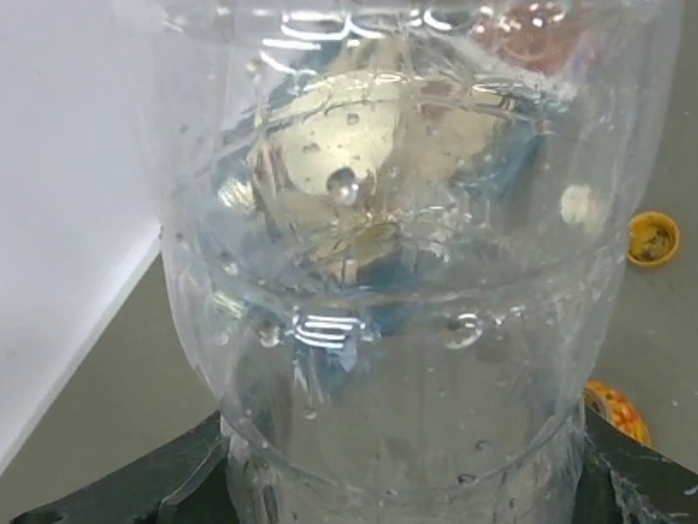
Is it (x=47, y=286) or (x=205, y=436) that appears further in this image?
(x=47, y=286)

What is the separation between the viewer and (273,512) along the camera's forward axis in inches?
4.07

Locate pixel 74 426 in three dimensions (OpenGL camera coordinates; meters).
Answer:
(-0.280, -0.169, -0.702)

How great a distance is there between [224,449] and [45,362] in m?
0.709

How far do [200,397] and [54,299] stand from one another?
20.5 cm

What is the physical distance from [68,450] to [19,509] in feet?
0.259

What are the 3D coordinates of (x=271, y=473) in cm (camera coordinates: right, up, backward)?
(-1.2, -3.2, -10.2)

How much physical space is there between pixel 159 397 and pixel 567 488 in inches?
23.87

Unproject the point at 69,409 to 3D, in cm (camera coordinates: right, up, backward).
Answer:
(-29.0, -15.4, -71.5)

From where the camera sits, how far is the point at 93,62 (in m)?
0.646

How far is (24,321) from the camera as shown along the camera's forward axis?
0.706 m

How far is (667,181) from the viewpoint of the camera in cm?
49.5

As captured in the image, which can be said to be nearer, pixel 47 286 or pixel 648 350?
pixel 648 350

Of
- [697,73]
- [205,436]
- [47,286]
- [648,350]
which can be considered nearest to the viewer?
[205,436]

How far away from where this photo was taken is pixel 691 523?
6.8 centimetres

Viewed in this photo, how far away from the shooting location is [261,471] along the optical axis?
104mm

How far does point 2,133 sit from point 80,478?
0.332 m

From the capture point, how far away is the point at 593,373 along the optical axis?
467 millimetres

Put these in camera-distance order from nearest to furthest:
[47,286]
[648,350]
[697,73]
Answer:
[648,350] < [697,73] < [47,286]

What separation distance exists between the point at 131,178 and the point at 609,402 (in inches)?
20.94

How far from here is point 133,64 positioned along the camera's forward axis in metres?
0.669

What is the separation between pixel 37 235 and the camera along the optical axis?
678 millimetres
